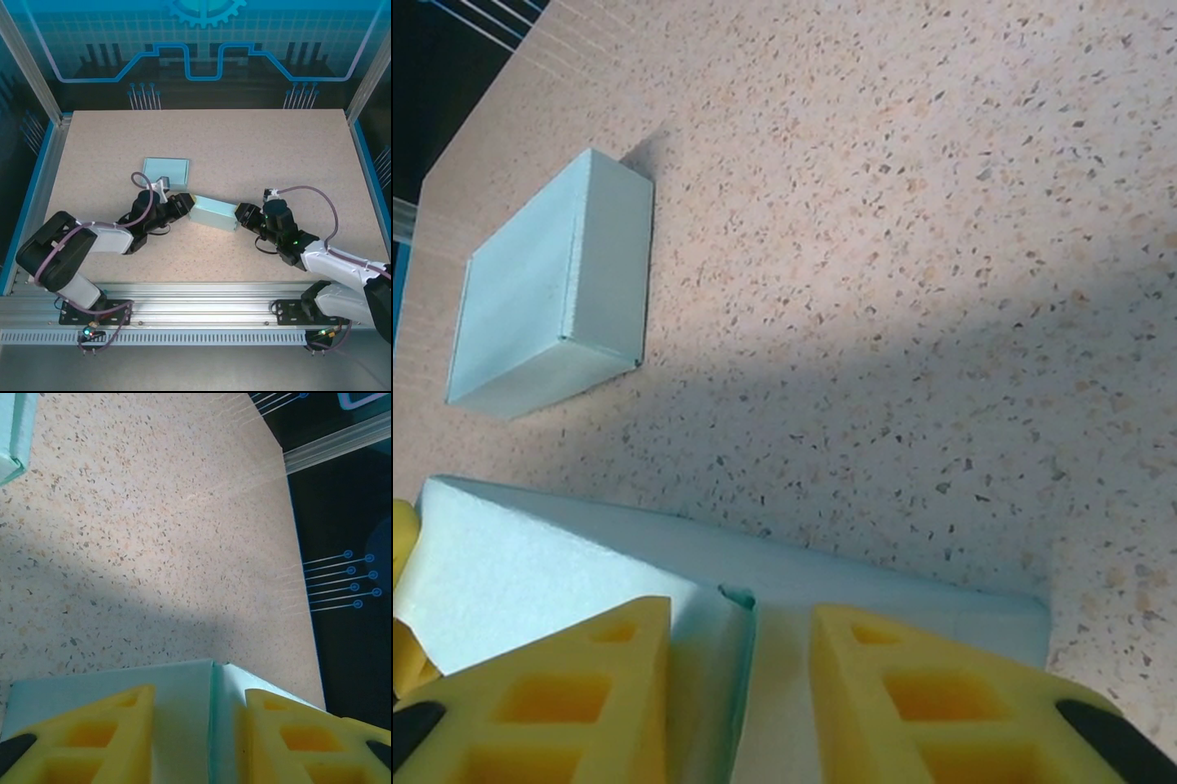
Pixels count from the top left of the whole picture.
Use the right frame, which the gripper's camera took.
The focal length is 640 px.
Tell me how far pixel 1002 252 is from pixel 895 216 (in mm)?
44

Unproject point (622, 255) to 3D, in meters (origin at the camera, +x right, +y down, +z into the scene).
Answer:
(-0.079, -0.066, 0.307)

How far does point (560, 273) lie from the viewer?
0.974ft

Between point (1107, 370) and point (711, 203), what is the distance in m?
0.20

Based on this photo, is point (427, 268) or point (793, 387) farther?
point (427, 268)

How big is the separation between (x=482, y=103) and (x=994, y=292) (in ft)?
2.04

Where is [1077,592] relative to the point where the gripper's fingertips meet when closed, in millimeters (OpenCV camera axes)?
(74, 12, 62)

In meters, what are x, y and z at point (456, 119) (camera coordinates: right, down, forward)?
(-0.348, -0.288, 0.651)

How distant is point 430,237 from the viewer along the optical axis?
2.140 feet

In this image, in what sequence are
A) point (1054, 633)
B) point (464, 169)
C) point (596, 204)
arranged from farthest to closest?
point (464, 169)
point (596, 204)
point (1054, 633)

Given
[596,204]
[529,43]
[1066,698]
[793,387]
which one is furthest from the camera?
[529,43]

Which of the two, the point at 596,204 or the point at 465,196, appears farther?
the point at 465,196

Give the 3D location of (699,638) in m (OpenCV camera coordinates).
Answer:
(-0.012, 0.036, 0.092)

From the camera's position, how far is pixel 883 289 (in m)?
0.22

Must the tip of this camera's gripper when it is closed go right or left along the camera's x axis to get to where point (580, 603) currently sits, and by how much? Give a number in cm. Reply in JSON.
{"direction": "left", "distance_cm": 3.5}

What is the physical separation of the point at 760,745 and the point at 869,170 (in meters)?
0.20

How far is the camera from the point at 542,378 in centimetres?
32.3

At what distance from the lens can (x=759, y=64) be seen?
294mm

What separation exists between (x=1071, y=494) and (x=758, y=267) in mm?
151

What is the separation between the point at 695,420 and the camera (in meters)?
0.27

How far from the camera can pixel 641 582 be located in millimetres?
110

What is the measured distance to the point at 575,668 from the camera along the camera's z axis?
0.07 metres

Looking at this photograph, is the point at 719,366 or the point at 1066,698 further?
the point at 719,366

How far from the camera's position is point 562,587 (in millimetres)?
128

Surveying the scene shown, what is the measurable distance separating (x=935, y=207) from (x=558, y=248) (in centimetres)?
18.4

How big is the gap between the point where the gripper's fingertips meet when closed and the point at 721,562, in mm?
37

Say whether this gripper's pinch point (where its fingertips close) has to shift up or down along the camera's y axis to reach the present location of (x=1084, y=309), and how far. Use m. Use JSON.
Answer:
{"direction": "up", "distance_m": 0.057}
